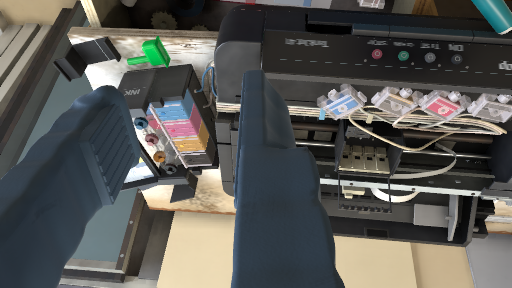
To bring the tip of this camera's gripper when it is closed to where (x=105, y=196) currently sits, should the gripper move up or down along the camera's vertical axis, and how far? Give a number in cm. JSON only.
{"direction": "down", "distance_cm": 3.9}

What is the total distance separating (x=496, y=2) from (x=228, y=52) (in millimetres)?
286

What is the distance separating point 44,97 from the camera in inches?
43.29

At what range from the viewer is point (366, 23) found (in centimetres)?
45.3

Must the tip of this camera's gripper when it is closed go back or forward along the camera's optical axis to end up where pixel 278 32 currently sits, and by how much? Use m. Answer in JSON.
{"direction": "forward", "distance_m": 0.252}

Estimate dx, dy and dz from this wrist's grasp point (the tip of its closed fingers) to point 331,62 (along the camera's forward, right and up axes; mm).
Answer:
(242, 86, 70)

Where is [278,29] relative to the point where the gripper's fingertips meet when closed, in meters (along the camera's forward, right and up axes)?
(0.259, 0.030, 0.110)

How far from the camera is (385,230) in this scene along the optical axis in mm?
634

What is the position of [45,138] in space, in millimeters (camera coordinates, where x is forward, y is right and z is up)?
(148, -77, 2)

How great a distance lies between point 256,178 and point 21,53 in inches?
61.12

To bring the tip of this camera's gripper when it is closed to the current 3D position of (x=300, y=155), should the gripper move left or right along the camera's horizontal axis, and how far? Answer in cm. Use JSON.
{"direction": "right", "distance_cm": 1.8}

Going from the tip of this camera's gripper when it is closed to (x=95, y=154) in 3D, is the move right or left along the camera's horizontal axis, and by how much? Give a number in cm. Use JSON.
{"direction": "left", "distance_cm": 5.5}

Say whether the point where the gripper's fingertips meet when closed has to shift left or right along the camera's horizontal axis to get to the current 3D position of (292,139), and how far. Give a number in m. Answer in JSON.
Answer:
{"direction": "right", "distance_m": 0.018}

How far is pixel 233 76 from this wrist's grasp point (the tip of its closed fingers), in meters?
0.29

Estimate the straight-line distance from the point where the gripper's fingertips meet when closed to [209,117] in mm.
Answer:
441

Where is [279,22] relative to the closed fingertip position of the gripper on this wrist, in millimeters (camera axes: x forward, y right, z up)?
(267, 32, 120)

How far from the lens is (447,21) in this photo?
1.498 ft

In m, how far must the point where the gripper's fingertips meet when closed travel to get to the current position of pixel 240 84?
0.30

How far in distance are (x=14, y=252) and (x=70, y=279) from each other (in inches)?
35.56

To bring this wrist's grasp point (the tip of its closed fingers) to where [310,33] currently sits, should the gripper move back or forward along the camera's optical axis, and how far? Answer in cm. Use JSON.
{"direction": "forward", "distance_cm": 25.0}
